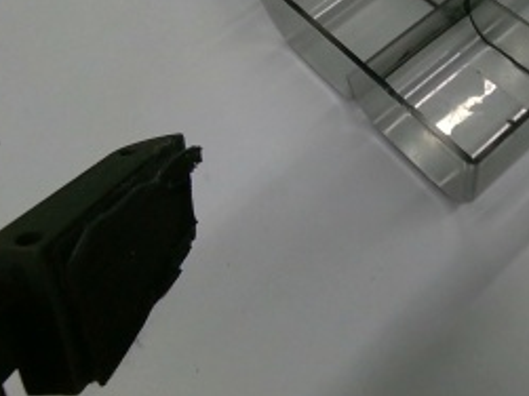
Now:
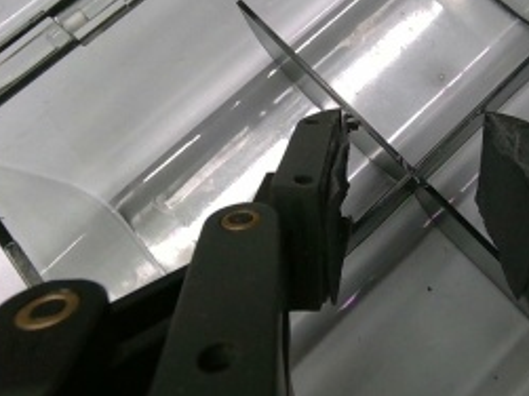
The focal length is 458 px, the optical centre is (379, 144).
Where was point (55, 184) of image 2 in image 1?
[257, 35]
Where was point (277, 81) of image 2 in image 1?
out of view
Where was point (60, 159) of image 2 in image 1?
[259, 23]
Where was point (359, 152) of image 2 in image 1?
[435, 9]
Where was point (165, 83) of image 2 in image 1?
out of view
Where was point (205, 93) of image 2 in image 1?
out of view
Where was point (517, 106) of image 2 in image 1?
out of view
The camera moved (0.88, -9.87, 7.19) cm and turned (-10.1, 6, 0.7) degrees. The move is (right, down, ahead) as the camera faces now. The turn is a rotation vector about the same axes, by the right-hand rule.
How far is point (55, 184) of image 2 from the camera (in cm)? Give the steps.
Match in image 1: (257, 35)
Lens distortion: small
Corrected for the turn = (257, 35) rotated by (10.1, -6, -0.7) degrees = (192, -59)
Parallax in y = -59 - 184 = -243 px
Pixels from centre = -59 - 144 = -203 px
Depth = (focal length * move down - pixels from centre * move ahead) / parallax = (458 * (-9.87) - (-203) * 7.19) / (-243) = (-4520.46 - (-1459.57)) / (-243) = -3060.89 / (-243) = 12.6 cm
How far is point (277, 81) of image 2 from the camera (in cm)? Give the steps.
Match in image 1: out of view, so can't triangulate
Depth by eye ≈ 13.0 cm
